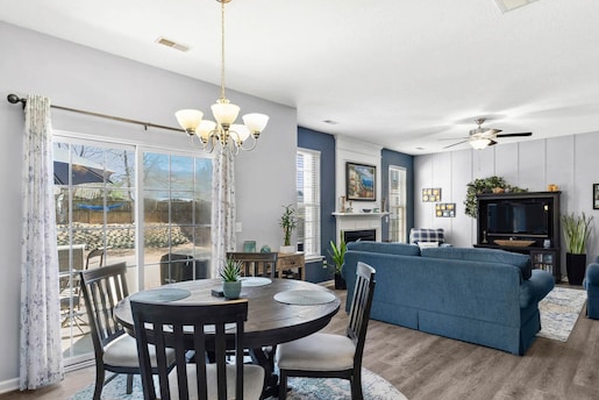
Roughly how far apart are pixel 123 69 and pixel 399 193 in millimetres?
7022

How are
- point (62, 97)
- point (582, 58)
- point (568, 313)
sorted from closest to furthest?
point (62, 97) < point (582, 58) < point (568, 313)

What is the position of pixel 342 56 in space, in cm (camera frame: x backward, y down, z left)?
(-349, -134, -39)

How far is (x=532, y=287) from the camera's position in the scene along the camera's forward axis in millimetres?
3569

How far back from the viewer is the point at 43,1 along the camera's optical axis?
251 centimetres

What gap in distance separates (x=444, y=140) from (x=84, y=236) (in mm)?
6620

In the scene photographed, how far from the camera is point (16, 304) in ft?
8.98

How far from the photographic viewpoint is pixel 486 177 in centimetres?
825

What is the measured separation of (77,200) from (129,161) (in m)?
0.61

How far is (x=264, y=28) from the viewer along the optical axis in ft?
9.62

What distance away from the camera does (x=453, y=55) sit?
3.51 metres

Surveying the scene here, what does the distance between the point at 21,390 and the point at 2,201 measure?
57.8 inches

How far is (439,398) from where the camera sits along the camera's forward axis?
105 inches

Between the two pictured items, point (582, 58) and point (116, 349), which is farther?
point (582, 58)

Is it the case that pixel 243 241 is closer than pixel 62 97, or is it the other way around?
pixel 62 97

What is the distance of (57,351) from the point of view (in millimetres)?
2793

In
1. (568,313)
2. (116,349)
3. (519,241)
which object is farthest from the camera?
(519,241)

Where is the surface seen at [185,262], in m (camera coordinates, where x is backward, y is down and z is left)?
(-3.91, 0.69, 1.26)

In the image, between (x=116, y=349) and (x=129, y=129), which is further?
(x=129, y=129)

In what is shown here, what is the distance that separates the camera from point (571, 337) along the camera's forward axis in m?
3.93

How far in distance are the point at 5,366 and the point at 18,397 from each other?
0.27 metres

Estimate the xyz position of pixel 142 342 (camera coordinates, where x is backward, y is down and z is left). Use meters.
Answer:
(-1.53, 0.62, 0.69)

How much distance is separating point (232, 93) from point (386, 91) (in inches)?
73.1
